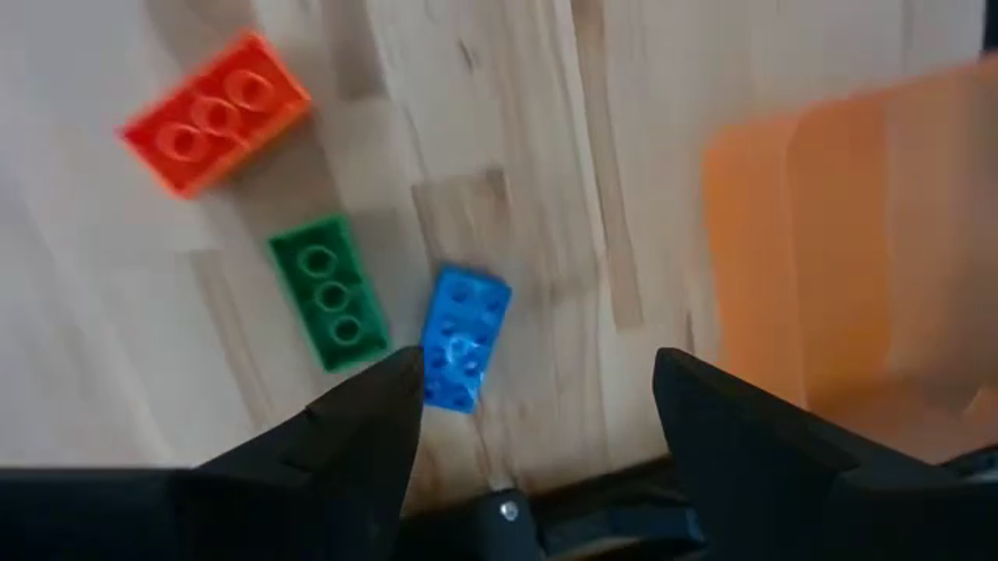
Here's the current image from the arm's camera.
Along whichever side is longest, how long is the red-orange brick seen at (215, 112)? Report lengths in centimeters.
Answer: 6.4 cm
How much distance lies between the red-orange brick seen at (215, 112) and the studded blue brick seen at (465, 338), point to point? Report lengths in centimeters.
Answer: 13.6 cm
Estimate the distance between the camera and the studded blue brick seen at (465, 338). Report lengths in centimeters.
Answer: 23.5 cm
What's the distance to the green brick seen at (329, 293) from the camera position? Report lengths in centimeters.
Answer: 21.7 cm
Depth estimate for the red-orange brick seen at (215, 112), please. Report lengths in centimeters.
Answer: 19.0 cm
